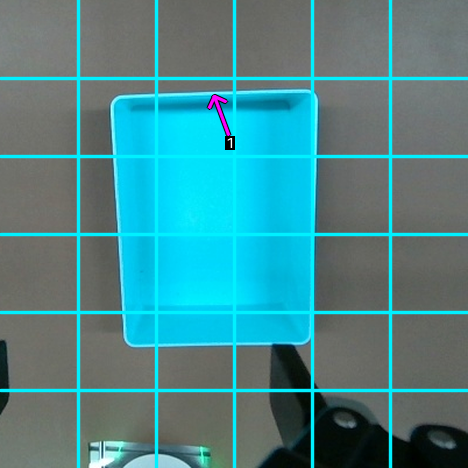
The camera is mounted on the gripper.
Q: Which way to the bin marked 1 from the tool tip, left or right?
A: right
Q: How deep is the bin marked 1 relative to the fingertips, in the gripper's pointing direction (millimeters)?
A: about 381 mm
